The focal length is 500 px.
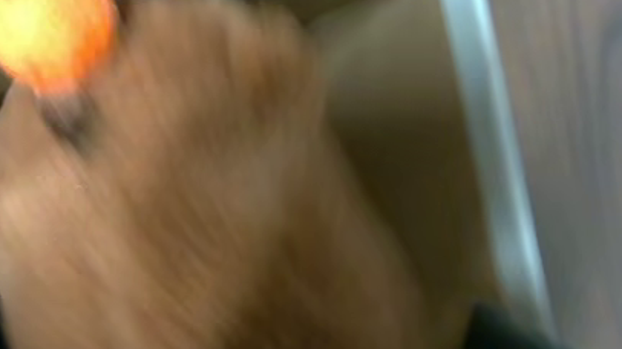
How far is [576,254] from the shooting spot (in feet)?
0.968

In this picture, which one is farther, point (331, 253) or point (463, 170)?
point (463, 170)

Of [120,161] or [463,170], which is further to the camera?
[463,170]

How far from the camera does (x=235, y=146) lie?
78 millimetres

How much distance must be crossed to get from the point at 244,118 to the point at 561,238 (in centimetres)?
25.8

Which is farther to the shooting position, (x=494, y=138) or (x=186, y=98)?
(x=494, y=138)

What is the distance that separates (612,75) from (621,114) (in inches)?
0.88

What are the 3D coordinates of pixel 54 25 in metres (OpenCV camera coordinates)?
(-0.038, -0.022, 0.068)

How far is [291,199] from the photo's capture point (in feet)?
0.265

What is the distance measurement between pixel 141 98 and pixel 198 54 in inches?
0.47

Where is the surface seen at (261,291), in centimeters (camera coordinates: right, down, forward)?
(-0.8, 1.8, 7.6)

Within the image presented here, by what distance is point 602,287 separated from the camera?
0.305m

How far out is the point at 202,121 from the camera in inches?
2.97

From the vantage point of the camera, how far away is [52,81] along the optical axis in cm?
6.9

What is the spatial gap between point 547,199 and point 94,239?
0.867ft

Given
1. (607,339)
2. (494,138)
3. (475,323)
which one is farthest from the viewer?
(607,339)

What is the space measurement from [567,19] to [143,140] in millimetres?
276

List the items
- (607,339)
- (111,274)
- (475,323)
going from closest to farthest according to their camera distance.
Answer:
(111,274), (475,323), (607,339)

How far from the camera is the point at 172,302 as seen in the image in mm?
71

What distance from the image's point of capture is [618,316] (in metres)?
0.312

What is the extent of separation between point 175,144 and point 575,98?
0.888 feet

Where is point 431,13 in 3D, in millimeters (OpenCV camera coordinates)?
(30, -41, 129)

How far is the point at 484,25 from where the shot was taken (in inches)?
4.88
